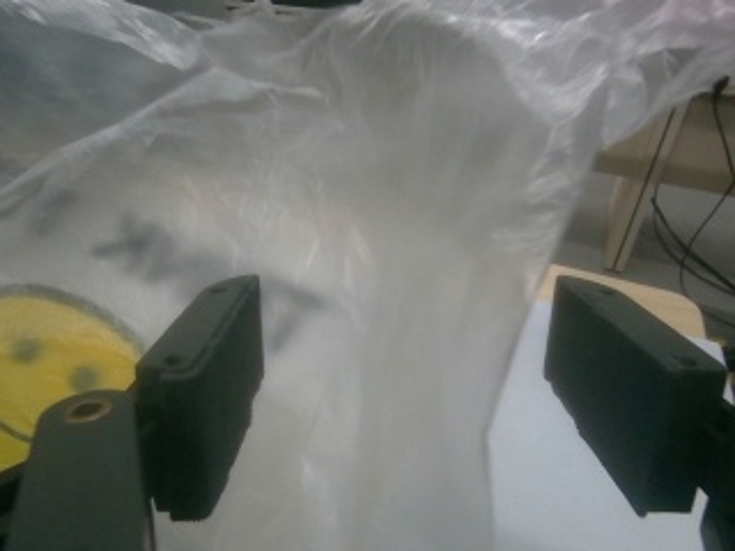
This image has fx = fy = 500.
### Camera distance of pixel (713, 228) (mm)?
Roughly 1723 millimeters from the viewpoint.

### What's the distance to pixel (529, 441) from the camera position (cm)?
It's about 30.9 centimeters away.

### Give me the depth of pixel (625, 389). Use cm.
7.5 centimeters, roughly.

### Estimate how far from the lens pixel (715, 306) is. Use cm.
158.6 centimeters or so.

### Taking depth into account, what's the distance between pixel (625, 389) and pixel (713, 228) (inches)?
Estimated: 79.5 inches.

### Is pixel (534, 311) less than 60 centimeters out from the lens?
yes

